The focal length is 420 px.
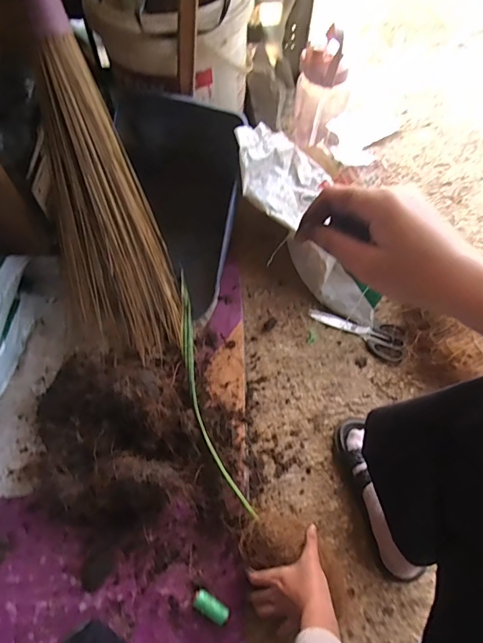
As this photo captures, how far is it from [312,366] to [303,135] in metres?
0.520

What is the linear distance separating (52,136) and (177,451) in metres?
0.523

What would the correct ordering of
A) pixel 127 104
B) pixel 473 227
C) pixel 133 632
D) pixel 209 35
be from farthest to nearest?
pixel 473 227
pixel 127 104
pixel 209 35
pixel 133 632

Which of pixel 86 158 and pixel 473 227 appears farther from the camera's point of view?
pixel 473 227

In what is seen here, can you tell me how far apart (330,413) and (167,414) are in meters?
0.298

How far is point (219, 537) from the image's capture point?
0.678 meters

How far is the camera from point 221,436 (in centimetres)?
74.0

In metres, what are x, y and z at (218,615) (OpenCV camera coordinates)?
(-0.034, 0.435, 0.624)

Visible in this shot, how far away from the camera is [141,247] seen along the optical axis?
0.720m

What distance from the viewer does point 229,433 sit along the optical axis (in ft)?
2.450

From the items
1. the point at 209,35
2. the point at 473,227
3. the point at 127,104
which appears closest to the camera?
the point at 209,35

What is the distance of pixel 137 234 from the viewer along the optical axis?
2.337 ft

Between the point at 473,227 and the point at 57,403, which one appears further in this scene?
the point at 473,227

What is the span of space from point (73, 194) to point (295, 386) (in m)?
0.508

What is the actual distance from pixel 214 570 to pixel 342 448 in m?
0.285

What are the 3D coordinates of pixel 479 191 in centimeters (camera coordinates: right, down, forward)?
(57.6, -31.6, 102.2)

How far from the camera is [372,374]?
31.95 inches

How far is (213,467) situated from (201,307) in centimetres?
32.5

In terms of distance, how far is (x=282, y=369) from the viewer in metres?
0.815

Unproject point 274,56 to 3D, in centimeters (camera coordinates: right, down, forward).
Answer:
(8.3, -67.6, 107.4)

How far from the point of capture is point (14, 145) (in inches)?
28.68

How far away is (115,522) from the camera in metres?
0.657

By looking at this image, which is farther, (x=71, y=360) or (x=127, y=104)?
(x=127, y=104)
